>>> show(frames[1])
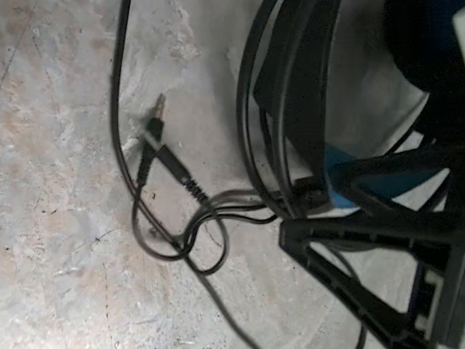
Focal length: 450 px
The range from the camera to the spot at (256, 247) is twenty-nine centimetres.
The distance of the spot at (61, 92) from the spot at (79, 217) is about six centimetres.
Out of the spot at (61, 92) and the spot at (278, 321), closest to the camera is the spot at (61, 92).
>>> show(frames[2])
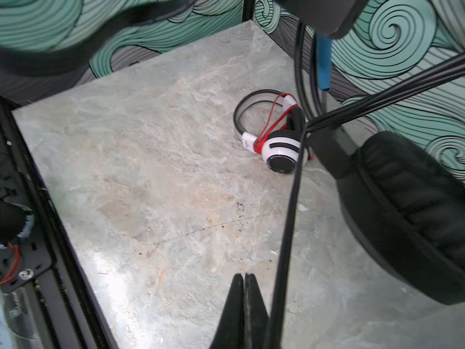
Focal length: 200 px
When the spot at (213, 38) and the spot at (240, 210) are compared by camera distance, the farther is the spot at (213, 38).
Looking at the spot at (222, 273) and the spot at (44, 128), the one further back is the spot at (44, 128).
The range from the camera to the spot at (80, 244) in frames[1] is twenty-two centimetres.
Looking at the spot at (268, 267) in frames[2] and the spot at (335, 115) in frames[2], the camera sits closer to the spot at (335, 115) in frames[2].
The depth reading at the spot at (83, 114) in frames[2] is forty-eight centimetres.
